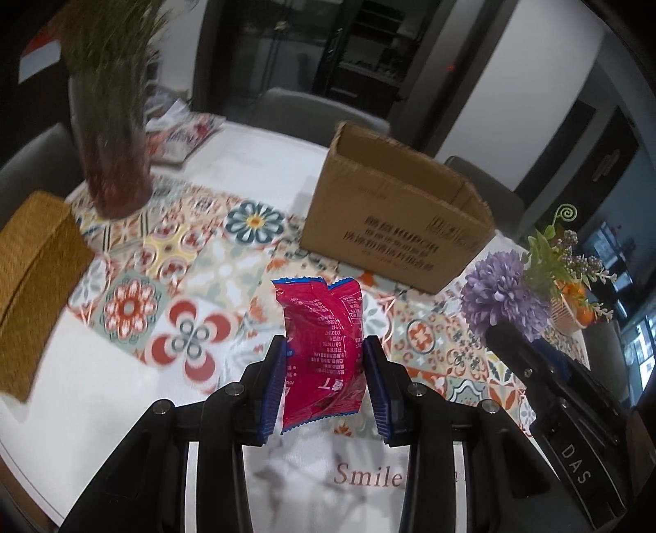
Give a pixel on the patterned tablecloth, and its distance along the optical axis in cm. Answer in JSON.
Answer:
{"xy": [193, 263], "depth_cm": 29.5}

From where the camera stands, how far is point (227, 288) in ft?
0.954

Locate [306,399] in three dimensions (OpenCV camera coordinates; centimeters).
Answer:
(-0.9, 5.6, 10.9)

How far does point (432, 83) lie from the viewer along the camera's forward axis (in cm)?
106.3

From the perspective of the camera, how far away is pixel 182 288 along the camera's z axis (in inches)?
10.65

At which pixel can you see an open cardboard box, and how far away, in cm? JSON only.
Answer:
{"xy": [394, 217], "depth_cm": 28.1}

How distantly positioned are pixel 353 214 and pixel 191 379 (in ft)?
0.844

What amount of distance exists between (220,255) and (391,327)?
9.70 inches

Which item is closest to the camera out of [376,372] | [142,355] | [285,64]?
[376,372]

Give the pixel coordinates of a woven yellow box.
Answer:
[33,283]

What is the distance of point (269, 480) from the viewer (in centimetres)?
18.2

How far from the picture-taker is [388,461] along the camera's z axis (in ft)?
0.721

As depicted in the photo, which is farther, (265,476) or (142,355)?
(142,355)

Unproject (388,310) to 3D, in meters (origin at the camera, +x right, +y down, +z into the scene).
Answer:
(0.088, 0.044, 0.339)

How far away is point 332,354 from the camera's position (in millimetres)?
105

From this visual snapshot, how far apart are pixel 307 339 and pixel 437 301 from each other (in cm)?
32.8

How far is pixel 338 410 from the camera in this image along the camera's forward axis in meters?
0.116

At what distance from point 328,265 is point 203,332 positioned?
19.1 centimetres

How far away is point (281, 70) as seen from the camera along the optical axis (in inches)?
43.01

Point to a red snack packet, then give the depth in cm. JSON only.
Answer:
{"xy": [322, 353], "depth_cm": 10.8}

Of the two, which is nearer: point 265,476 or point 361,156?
point 265,476
